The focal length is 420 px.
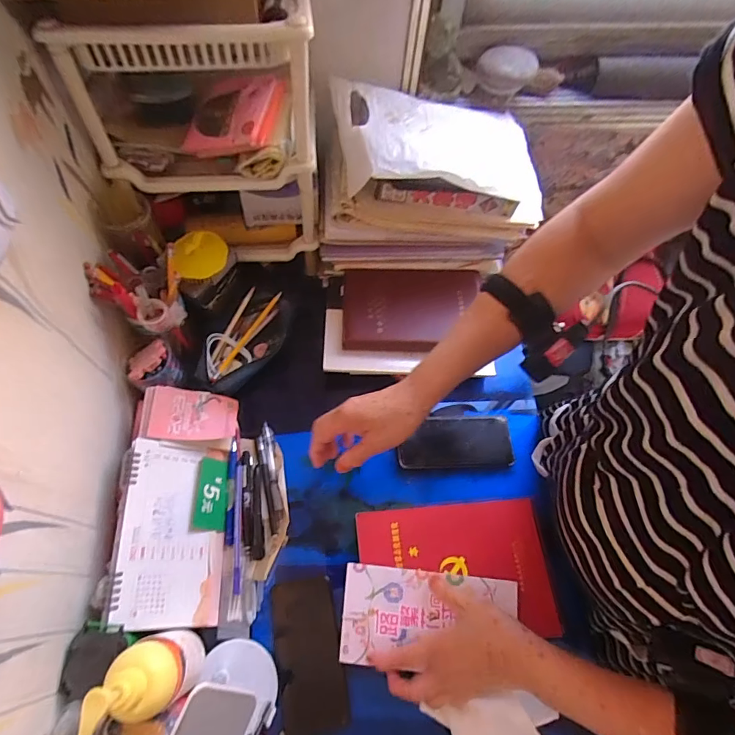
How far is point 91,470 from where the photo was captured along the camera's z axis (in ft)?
1.552

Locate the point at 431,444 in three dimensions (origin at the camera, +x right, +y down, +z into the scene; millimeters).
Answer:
(88, 113, 604)

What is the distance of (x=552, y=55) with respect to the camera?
2.383 feet

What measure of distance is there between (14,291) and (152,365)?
0.189 meters

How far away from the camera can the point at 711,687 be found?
0.332 m

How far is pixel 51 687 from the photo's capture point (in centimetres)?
37.0

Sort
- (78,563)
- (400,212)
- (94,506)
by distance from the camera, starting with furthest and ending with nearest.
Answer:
(400,212)
(94,506)
(78,563)

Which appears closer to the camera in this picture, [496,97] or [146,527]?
[146,527]

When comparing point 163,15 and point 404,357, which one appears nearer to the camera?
point 163,15

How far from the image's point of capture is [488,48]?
69.1 centimetres

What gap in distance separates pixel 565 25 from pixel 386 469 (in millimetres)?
726

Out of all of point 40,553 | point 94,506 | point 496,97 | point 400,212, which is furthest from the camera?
point 496,97

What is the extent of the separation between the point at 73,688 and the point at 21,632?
0.096m

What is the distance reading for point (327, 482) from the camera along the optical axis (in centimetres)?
58.0

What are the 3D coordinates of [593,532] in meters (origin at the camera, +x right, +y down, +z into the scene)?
(0.219, 0.164, 0.421)

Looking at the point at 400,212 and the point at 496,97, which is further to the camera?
the point at 496,97

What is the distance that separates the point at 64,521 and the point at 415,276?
1.907 feet

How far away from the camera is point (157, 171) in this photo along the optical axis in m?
0.540

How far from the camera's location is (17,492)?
349mm

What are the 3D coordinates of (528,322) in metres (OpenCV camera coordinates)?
(0.157, -0.042, 0.442)

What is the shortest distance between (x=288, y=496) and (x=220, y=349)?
243 millimetres

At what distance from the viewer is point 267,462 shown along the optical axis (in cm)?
57.5

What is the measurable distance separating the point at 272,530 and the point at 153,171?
0.481 m
